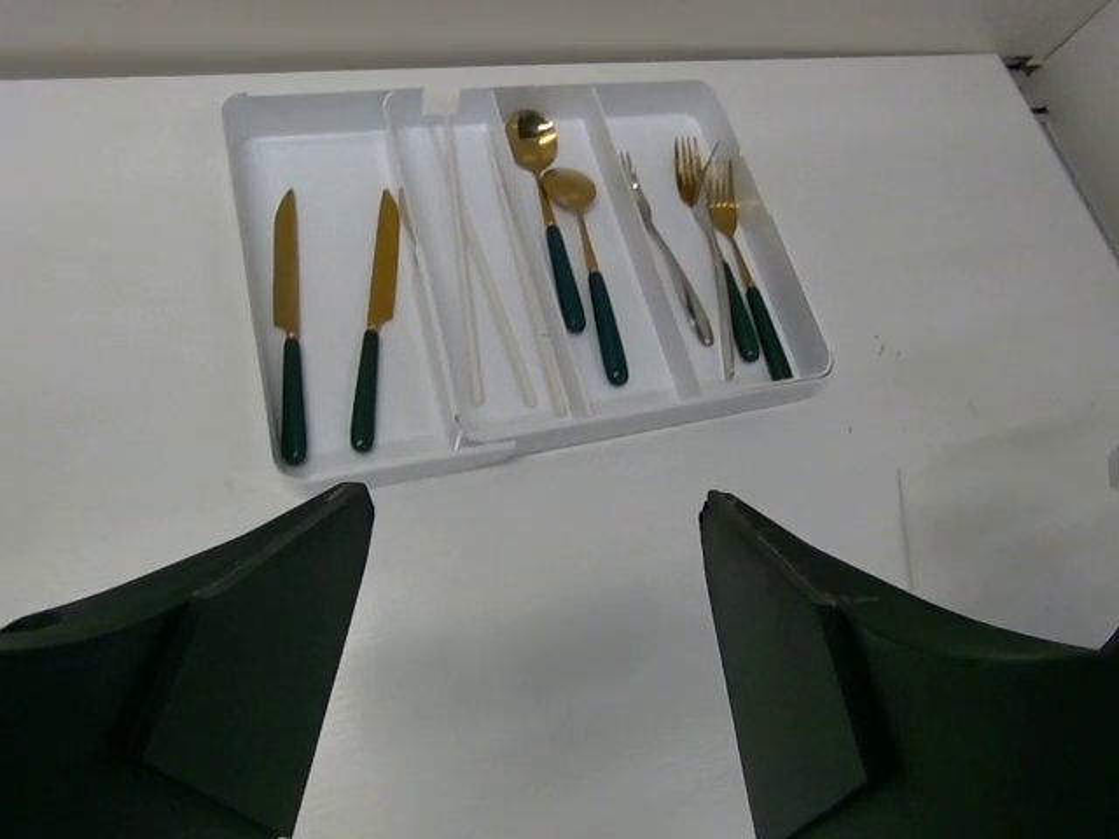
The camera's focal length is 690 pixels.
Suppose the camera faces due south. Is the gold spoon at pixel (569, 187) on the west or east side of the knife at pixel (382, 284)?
West

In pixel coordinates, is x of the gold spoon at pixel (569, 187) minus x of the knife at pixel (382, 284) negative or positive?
Positive

